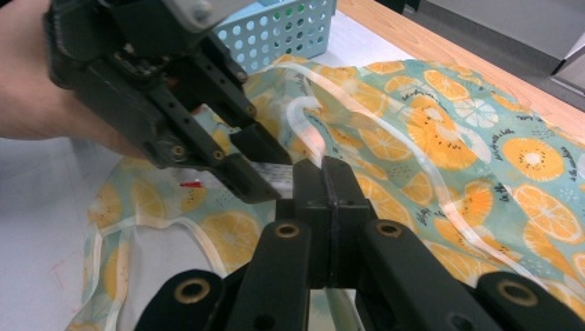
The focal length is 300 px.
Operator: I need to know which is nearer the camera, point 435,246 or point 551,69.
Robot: point 435,246
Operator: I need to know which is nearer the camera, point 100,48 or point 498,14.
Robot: point 100,48
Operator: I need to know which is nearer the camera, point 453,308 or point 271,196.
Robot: point 453,308
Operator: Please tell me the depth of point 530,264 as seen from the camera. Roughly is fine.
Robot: 21 cm
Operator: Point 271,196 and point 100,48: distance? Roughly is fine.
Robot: 11 cm
